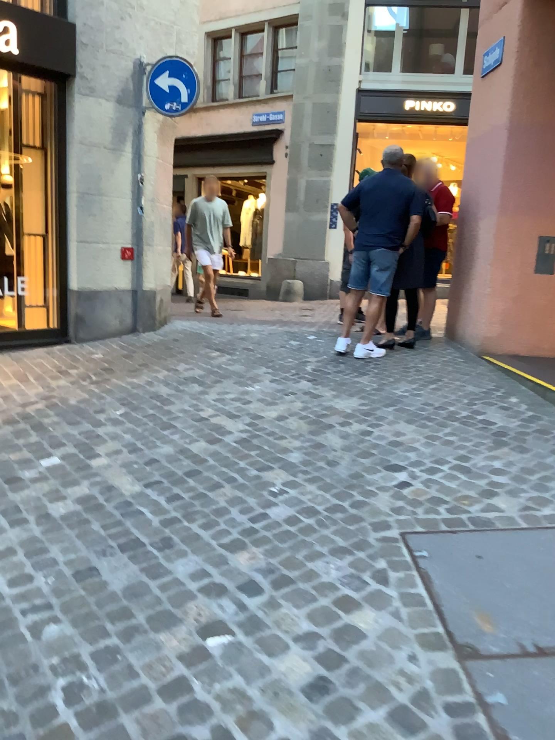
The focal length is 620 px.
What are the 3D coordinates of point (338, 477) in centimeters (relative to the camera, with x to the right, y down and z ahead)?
(29, 55, 294)

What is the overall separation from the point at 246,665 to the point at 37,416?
2861 mm

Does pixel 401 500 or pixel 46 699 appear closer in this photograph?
pixel 46 699

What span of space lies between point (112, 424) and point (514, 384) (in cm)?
274

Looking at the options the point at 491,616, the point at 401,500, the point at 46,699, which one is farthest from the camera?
the point at 401,500

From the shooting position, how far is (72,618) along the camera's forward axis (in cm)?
195

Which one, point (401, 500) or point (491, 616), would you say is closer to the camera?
point (491, 616)

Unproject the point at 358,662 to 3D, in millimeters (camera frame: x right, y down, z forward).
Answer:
(227, 829, 1706)

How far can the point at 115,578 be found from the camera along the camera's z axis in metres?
2.16

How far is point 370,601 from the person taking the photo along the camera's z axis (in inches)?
78.0

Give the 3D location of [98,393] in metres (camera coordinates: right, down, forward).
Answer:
(-1.31, 0.23, 4.55)

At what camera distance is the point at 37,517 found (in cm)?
267

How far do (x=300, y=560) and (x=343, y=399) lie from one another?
1983 millimetres

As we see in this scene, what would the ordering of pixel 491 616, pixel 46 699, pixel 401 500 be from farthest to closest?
pixel 401 500, pixel 491 616, pixel 46 699

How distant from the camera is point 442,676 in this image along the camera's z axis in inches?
64.8

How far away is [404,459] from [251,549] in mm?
1094

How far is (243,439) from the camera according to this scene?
3.49 meters

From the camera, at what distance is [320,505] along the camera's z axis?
8.71 ft

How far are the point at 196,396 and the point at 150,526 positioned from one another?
1889 millimetres

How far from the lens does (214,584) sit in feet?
6.92

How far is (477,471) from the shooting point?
294 centimetres

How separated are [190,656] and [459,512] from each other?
51.0 inches
